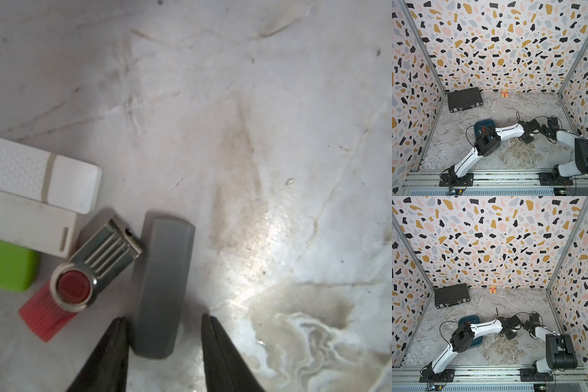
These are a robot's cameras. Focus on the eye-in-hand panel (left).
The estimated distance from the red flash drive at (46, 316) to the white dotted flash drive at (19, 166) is 52 millimeters.
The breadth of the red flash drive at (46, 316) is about 16 millimeters.
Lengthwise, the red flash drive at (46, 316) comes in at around 51 millimeters.
